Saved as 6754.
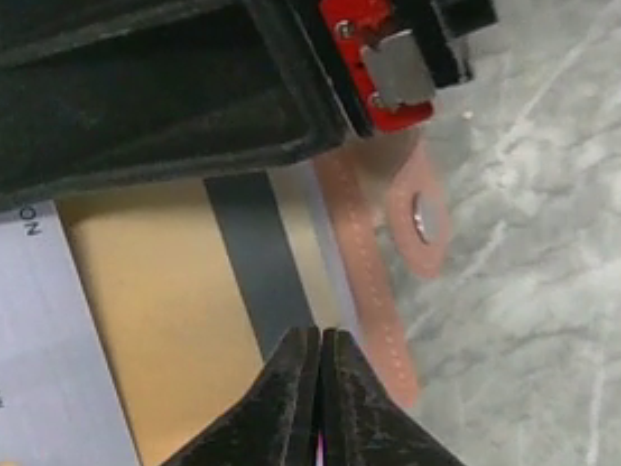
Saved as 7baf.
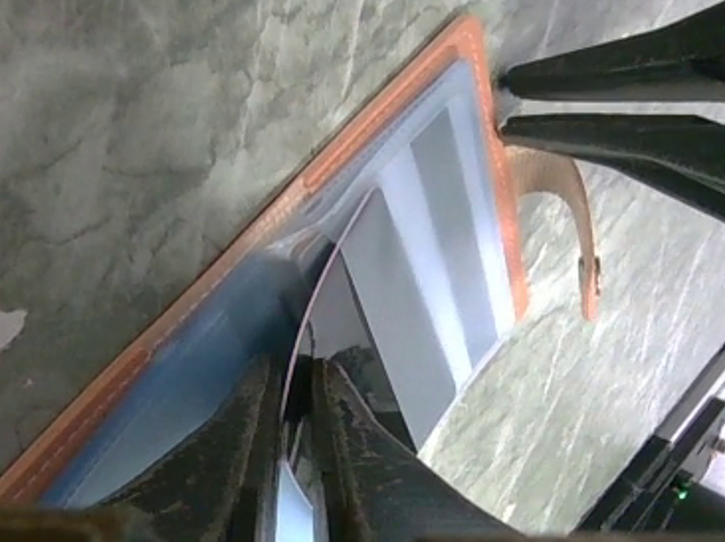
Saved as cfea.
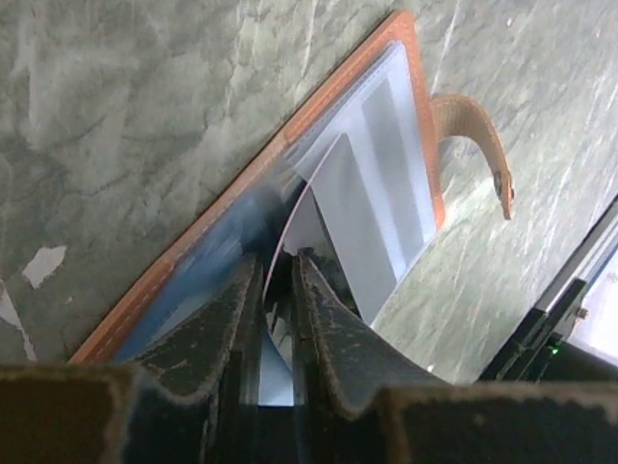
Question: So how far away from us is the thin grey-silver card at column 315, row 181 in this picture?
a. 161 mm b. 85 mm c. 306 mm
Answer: a

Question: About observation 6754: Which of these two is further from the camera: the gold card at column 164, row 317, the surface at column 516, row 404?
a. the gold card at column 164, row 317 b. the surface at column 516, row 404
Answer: b

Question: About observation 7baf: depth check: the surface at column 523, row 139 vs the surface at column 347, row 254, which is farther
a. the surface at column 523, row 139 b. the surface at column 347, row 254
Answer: a

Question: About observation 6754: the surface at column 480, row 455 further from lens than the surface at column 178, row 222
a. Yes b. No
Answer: a

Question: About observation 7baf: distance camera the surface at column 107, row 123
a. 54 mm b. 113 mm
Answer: b

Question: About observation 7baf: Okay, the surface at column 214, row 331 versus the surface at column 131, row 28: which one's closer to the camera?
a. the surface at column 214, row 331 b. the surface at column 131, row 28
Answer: b

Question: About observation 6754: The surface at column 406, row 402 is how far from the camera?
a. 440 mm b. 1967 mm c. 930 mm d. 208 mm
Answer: d

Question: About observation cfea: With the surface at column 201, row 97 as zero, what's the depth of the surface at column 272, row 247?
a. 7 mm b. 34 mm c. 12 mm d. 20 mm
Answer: b

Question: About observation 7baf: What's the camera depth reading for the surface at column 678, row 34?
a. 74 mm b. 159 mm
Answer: b

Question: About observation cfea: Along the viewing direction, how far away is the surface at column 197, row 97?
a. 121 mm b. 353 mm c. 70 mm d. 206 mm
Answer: a

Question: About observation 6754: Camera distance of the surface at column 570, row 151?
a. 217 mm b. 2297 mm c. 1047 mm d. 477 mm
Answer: a

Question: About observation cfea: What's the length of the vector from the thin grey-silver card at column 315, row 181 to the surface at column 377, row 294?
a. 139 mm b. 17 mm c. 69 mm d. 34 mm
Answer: c

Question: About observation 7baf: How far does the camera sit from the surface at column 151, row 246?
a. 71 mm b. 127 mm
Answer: b

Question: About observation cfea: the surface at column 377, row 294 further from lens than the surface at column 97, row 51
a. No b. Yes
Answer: b

